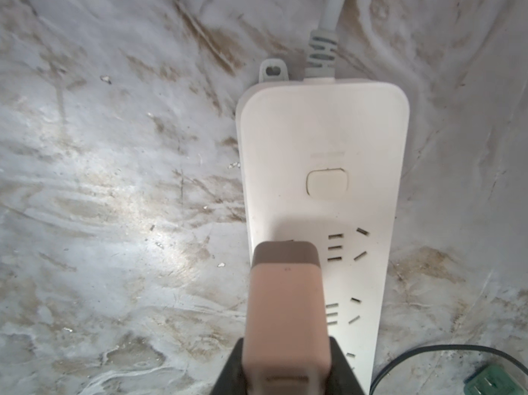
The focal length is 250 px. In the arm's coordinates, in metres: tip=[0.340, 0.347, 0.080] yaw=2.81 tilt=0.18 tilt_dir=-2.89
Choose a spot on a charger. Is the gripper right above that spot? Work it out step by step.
Charger: pixel (285, 295)
Spot straight below the gripper: (271, 253)
Offset right in the image ≈ -0.002 m
Offset up in the image ≈ 0.029 m (measured in the arm's xy plane; from this camera angle, the point appears below the landing spot)
Image right, in the arm's axes = (cos(yaw), sin(yaw)) = (cos(2.81), sin(2.81)) = (-0.946, 0.326)
Image up, in the arm's axes = (-sin(yaw), cos(yaw)) = (-0.326, -0.946)
Move = offset right * image right + offset up * image up = -0.002 * (-0.946, 0.326) + 0.029 * (-0.326, -0.946) = (-0.008, -0.028) m
Goal = tip + move = (0.340, 0.347) + (-0.008, -0.028) = (0.332, 0.319) m
Length of the move = sqrt((-0.008)^2 + (-0.028)^2) = 0.029 m
Lined up (within 0.02 m)? 0.029 >= 0.02, so no
